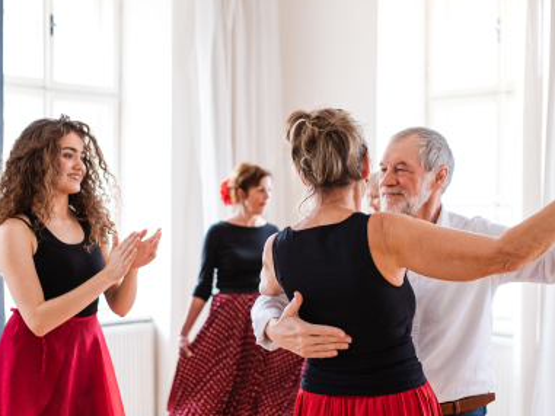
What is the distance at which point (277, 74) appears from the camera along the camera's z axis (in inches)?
194

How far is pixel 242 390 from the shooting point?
134 inches

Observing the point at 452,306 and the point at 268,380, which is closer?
the point at 452,306

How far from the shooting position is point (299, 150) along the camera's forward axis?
161 centimetres

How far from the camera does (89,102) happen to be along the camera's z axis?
472 centimetres

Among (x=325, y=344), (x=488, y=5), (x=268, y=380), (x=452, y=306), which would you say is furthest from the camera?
(x=488, y=5)

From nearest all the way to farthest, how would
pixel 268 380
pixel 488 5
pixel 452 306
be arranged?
1. pixel 452 306
2. pixel 268 380
3. pixel 488 5

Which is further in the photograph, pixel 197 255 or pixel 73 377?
pixel 197 255

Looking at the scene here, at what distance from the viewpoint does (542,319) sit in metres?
3.48

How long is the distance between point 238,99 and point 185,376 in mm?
2009

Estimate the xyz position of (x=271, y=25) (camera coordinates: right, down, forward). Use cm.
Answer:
(-4, -131, 489)

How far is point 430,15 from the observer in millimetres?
4716

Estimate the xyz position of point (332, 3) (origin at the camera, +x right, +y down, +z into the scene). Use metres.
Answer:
(0.39, -1.43, 4.76)

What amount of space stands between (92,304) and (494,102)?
3157 millimetres

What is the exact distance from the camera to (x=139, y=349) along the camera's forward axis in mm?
4448

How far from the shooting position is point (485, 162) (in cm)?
450

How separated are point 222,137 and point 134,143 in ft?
2.24

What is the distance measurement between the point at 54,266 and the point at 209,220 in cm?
238

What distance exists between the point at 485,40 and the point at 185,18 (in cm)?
199

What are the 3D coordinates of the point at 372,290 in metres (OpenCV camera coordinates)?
(0.20, 0.18, 1.46)

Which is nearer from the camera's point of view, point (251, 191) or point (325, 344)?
point (325, 344)

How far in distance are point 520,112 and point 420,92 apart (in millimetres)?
1189

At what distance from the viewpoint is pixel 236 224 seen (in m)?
3.65
